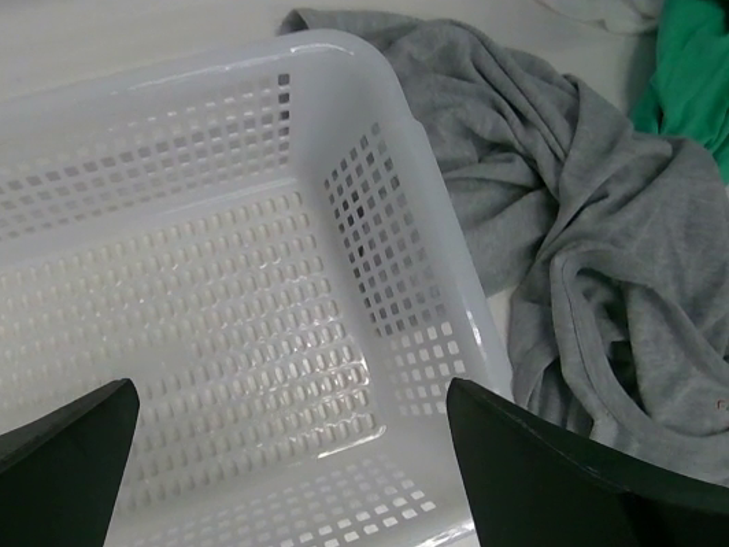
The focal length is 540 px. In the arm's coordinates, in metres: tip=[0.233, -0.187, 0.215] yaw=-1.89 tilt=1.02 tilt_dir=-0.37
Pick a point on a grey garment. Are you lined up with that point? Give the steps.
Grey garment: pixel (599, 215)
Where the gripper would land if lowered vertically: (272, 395)
Error right in the picture ~ 0.212 m
Error up in the picture ~ 0.116 m
Picture right, in the arm's axes = (cos(yaw), sin(yaw)) = (cos(-1.89), sin(-1.89)) = (-0.314, -0.949)
Picture up, in the arm's axes = (-sin(yaw), cos(yaw)) = (0.949, -0.314)
Move = error right * picture right + error up * picture up = 0.212 * (-0.314, -0.949) + 0.116 * (0.949, -0.314) = (0.044, -0.238) m
New position = tip + move = (0.233, -0.187) + (0.044, -0.238) = (0.277, -0.425) m
Length of the move = sqrt(0.044**2 + (-0.238)**2) = 0.242 m
Lined up (within 0.02 m)? 0.242 >= 0.02, so no
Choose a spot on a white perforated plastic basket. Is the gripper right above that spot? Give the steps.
White perforated plastic basket: pixel (225, 231)
Where the gripper would land if lowered vertically: (272, 395)
Error right in the picture ~ -0.032 m
Error up in the picture ~ 0.109 m
Picture right, in the arm's axes = (cos(yaw), sin(yaw)) = (cos(-1.89), sin(-1.89)) = (-0.314, -0.949)
Picture up, in the arm's axes = (-sin(yaw), cos(yaw)) = (0.949, -0.314)
Move = error right * picture right + error up * picture up = -0.032 * (-0.314, -0.949) + 0.109 * (0.949, -0.314) = (0.113, -0.004) m
New position = tip + move = (0.233, -0.187) + (0.113, -0.004) = (0.346, -0.191) m
Length of the move = sqrt(0.113**2 + (-0.004)**2) = 0.113 m
Lined up (within 0.02 m)? 0.113 >= 0.02, so no
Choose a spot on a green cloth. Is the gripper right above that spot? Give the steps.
Green cloth: pixel (687, 99)
Where the gripper would land if lowered vertically: (272, 395)
Error right in the picture ~ 0.295 m
Error up in the picture ~ 0.209 m
Picture right, in the arm's axes = (cos(yaw), sin(yaw)) = (cos(-1.89), sin(-1.89)) = (-0.314, -0.949)
Picture up, in the arm's axes = (-sin(yaw), cos(yaw)) = (0.949, -0.314)
Move = error right * picture right + error up * picture up = 0.295 * (-0.314, -0.949) + 0.209 * (0.949, -0.314) = (0.106, -0.346) m
New position = tip + move = (0.233, -0.187) + (0.106, -0.346) = (0.339, -0.533) m
Length of the move = sqrt(0.106**2 + (-0.346)**2) = 0.362 m
Lined up (within 0.02 m)? 0.362 >= 0.02, so no
